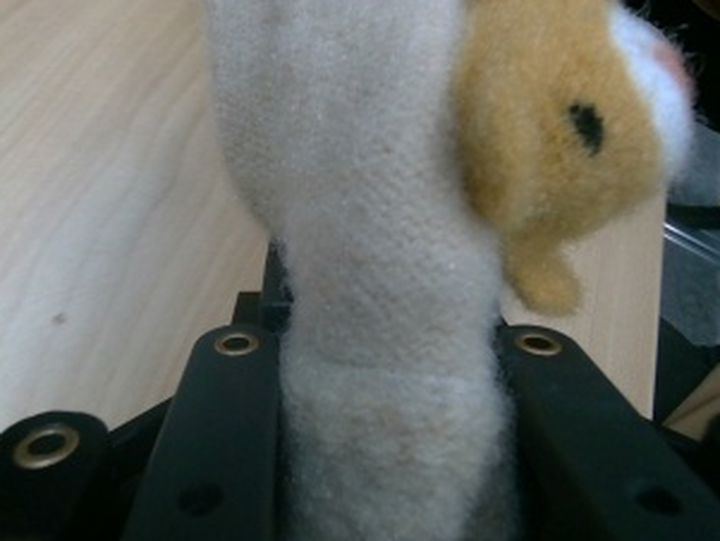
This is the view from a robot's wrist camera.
### How far from the camera would you say point (460, 154) is (inches)? Digits only.
2.8

### How far away from the viewer does point (501, 357) sit (inches)? Digits only.
3.1

### Measure how far point (448, 101) and point (460, 154) are from each other. Measure in inches. Digits only.
0.3

### What is the depth value of point (362, 250) (inches)? Digits only.
2.8

### Any idea how far point (446, 388) is from point (501, 357) (inches)? Digits only.
0.5

